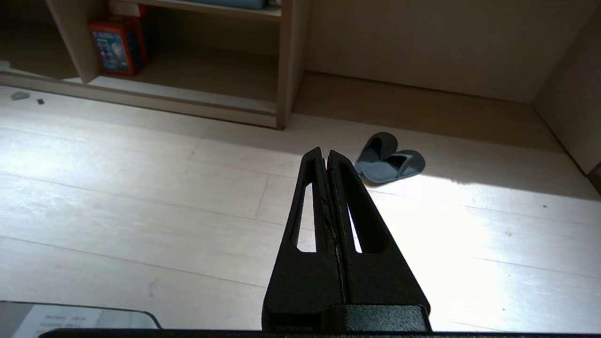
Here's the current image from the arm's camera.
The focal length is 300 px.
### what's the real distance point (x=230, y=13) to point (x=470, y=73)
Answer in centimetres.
115.8 centimetres.

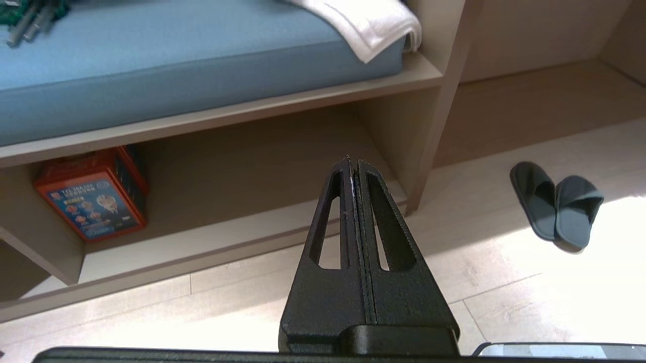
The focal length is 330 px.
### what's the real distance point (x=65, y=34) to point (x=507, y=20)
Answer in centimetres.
128.0 centimetres.

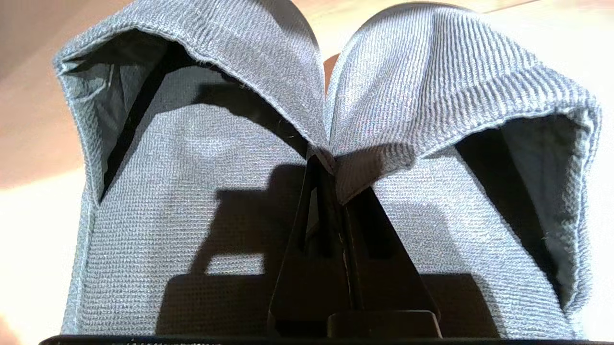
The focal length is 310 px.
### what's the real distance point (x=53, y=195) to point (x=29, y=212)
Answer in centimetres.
3.7 centimetres.

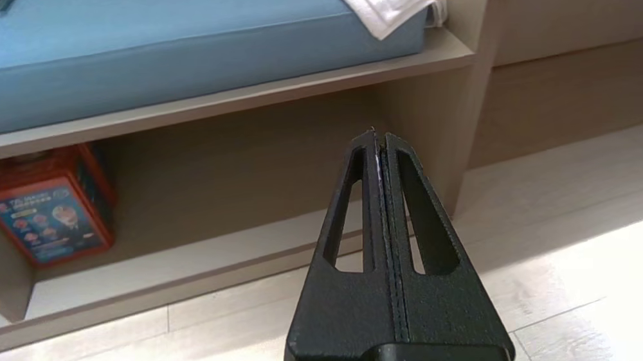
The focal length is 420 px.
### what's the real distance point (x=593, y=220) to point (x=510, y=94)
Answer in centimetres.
46.6 centimetres.

